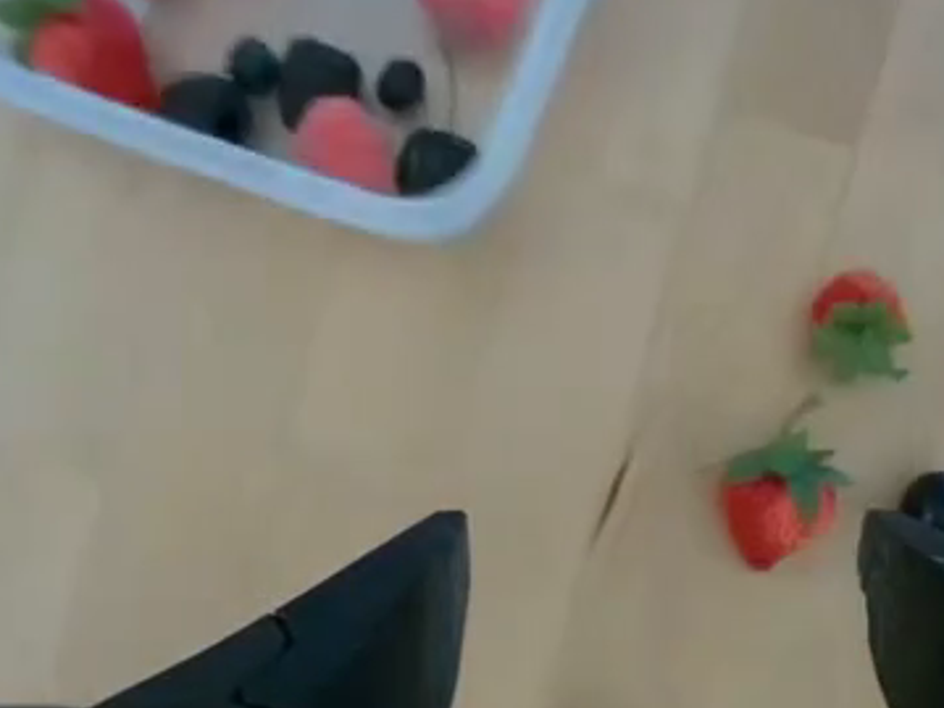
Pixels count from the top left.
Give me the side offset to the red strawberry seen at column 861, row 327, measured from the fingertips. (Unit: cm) 7.6 cm right
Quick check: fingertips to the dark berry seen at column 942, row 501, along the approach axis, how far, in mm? 129 mm
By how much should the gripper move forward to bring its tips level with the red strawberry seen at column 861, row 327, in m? 0.148 m
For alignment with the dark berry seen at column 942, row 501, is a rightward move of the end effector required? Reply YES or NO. YES
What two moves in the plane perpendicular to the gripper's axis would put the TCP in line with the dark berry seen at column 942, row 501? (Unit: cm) 10.0 cm right / 5.6 cm down
